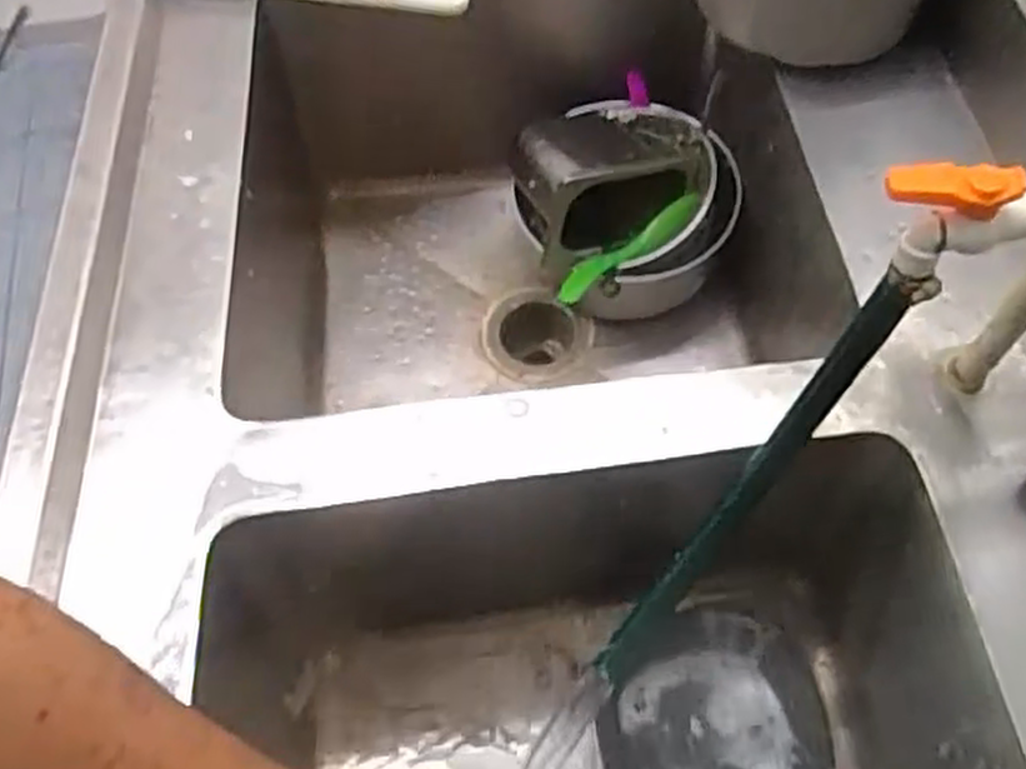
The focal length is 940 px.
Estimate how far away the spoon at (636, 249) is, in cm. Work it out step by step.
Edge pixels: (556, 297), (699, 204)
Physical size across the line of sight ≈ 16.9 cm
Size in pixels = √((699 - 556)² + (297 - 204)²) = 171 px
Distance = focal length · physical size / size in pixels = 940 · 16.9 / 171 = 92.9 cm
